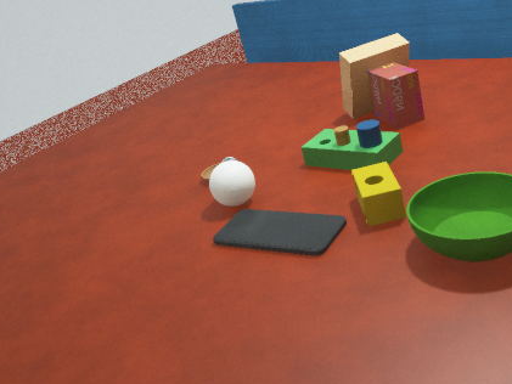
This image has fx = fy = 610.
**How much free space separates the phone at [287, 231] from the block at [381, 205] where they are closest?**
0.8 inches

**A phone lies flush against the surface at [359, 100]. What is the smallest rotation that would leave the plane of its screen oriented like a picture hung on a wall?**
18°

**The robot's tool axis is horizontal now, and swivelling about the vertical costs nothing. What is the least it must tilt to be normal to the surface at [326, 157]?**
0°

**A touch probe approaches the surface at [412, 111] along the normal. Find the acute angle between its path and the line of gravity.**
90°

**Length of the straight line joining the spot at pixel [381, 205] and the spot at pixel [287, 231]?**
4.2 inches

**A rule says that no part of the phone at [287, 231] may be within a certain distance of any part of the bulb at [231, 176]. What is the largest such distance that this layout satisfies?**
0.5 inches

